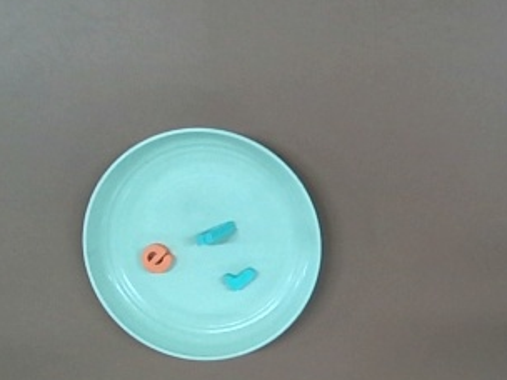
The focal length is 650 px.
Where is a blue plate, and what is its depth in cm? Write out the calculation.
Position in the image: (182, 182)
Edges: (84, 244), (321, 244)
Size in the image = 321 − 84 = 237 px
Real size ≈ 19.7 cm
Distance from the camera = focal length × real size / size in the image = 650 × 19.7 / 237 = 54.0 cm
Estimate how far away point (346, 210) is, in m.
0.550
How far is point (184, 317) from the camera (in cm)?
56.7
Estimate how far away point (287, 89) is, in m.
0.531
